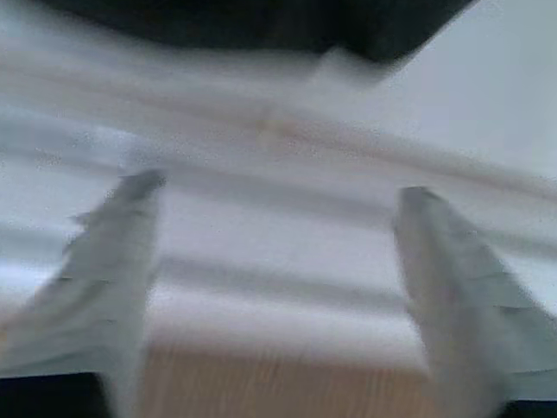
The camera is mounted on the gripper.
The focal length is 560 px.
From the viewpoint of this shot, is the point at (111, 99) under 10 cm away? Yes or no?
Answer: no
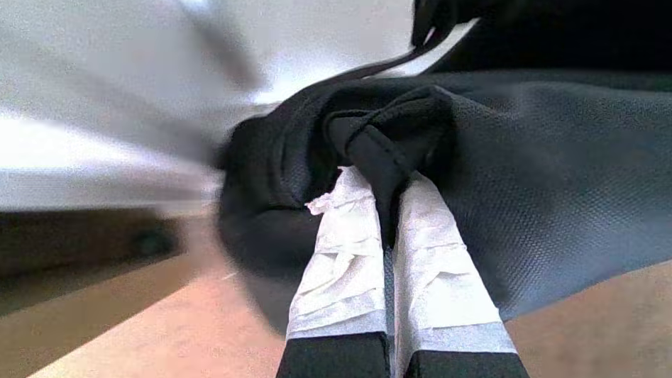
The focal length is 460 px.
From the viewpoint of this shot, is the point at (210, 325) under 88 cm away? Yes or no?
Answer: yes
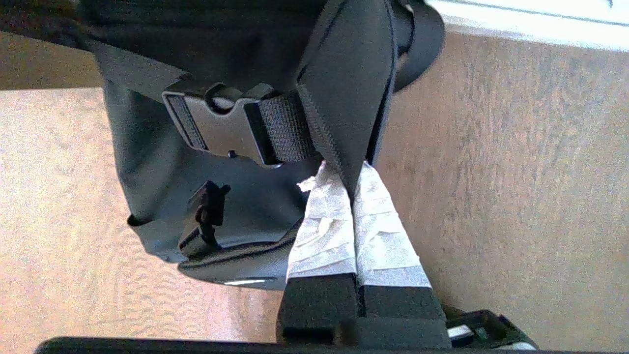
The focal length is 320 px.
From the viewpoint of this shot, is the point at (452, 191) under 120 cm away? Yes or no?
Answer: yes
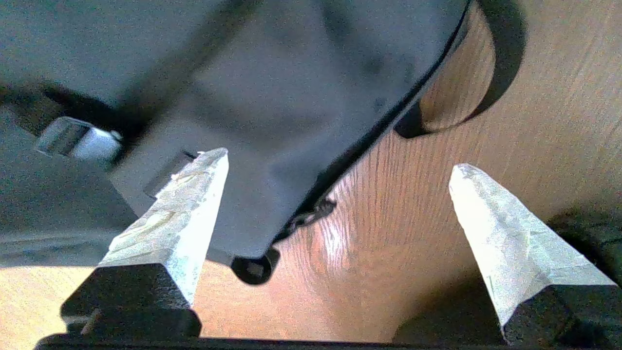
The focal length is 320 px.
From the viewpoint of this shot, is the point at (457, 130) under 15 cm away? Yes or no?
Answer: no
